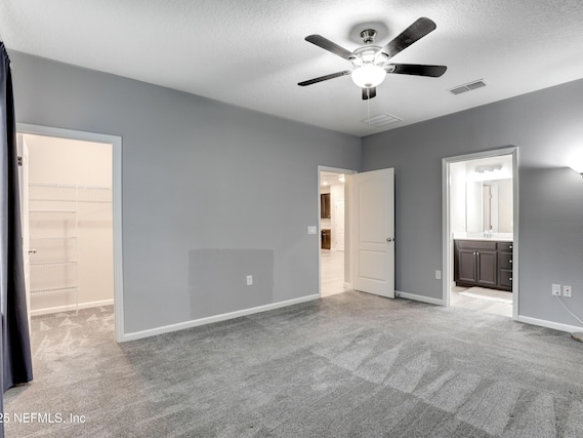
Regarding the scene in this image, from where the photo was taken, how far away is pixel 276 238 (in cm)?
446

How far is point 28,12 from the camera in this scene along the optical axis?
7.44ft

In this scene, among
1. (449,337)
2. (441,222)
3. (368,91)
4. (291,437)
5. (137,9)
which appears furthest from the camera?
(441,222)

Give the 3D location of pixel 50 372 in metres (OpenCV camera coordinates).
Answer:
(-1.98, 1.27, 2.63)

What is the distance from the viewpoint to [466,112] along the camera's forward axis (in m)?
4.16

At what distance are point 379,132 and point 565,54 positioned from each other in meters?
2.71

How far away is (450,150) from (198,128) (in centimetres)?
341

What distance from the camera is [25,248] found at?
297 centimetres

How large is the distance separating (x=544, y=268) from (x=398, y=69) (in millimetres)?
2904

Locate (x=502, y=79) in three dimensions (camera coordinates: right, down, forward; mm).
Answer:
(2225, -1467, 3222)

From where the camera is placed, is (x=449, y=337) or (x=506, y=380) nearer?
(x=506, y=380)

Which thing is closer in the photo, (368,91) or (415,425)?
(415,425)

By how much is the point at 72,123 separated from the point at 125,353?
2.23 m

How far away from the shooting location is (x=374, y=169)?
536 centimetres

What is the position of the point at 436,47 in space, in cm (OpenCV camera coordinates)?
(125, -147, 264)

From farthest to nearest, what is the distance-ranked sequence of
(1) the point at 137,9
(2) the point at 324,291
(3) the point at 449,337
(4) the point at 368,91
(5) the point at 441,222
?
(2) the point at 324,291 > (5) the point at 441,222 > (3) the point at 449,337 > (4) the point at 368,91 > (1) the point at 137,9

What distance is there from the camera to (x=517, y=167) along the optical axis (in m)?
3.67

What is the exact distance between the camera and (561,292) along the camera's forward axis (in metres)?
3.35

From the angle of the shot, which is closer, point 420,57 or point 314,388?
point 314,388

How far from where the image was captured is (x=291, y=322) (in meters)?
3.81

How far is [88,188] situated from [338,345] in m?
4.05

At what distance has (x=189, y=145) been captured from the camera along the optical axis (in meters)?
3.69

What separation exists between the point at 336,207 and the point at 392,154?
6924 mm
